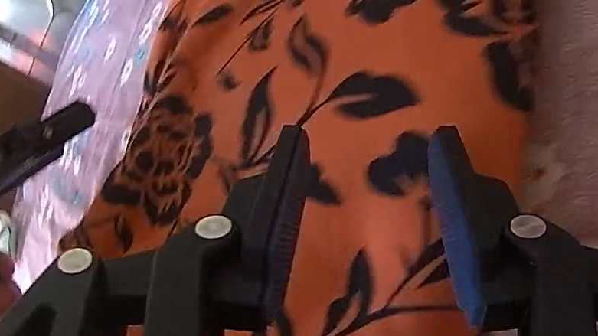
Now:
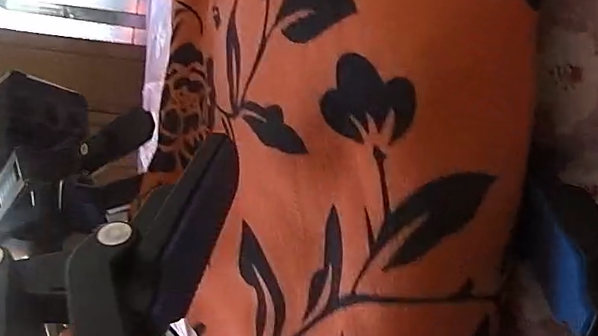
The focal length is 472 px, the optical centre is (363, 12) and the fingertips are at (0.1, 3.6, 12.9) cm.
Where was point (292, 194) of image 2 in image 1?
[320, 238]
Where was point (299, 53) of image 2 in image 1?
[351, 127]
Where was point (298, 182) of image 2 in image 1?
[328, 228]
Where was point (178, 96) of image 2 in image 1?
[158, 139]
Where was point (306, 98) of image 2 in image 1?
[352, 161]
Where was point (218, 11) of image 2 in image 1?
[231, 75]
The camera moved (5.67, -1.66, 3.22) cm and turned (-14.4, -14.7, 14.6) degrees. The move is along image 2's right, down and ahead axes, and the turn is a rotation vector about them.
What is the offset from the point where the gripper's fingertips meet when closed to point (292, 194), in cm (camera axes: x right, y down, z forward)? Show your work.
In image 1: (320, 238)
Lens distortion: noticeable, but triangulation still works here
Corrected for the turn = (320, 238) rotated by (14.4, 14.7, -14.6) degrees = (481, 98)
Parallax in x = 481 − 292 = 189 px
Pixels from centre = 481 − 363 = 118 px
Depth = (focal length × move right − pixels from centre × move ahead) ÷ parallax = (472 × 5.67 − 118 × 3.22) ÷ 189 = (2676.24 − 379.96) ÷ 189 = 2296.28 ÷ 189 = 12.1 cm
Right of the camera ≈ -1.9 cm
Down from the camera ≈ 5.0 cm
Offset = (right, down, depth) − fingertips = (-1.9, 5.0, 12.1) − (0.1, 3.6, 12.9) = (-2.0, 1.4, -0.8) cm
Between the fingers? maybe
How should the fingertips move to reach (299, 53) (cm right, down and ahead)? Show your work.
In image 1: (351, 127)
Lens distortion: small
Corrected for the turn = (351, 127) rotated by (14.4, 14.7, -14.6) degrees = (487, -8)
Parallax in x = 487 − 299 = 188 px
Pixels from centre = 487 − 363 = 124 px
Depth = (focal length × move right − pixels from centre × move ahead) ÷ parallax = (472 × 5.67 − 124 × 3.22) ÷ 188 = (2676.24 − 399.28) ÷ 188 = 2276.96 ÷ 188 = 12.1 cm
Right of the camera = (x − centre x) × depth ÷ focal length = (299 − 363) × 12.1 ÷ 472 = -1.6 cm
Down from the camera = (y − centre y) × depth ÷ focal length = (53 − 12) × 12.1 ÷ 472 = 1.1 cm
Offset = (right, down, depth) − fingertips = (-1.6, 1.1, 12.1) − (0.1, 3.6, 12.9) = (-1.7, -2.5, -0.8) cm
Between the fingers? no
